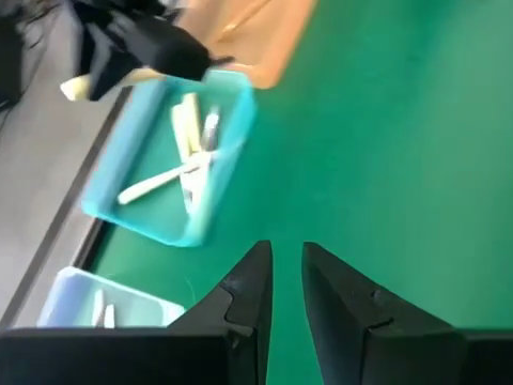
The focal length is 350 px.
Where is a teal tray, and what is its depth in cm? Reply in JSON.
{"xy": [141, 154], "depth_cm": 56.9}
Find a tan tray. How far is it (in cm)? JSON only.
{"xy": [205, 16], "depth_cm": 59.4}
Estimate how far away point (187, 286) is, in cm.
47.9
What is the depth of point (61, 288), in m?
0.47
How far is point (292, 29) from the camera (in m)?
0.52
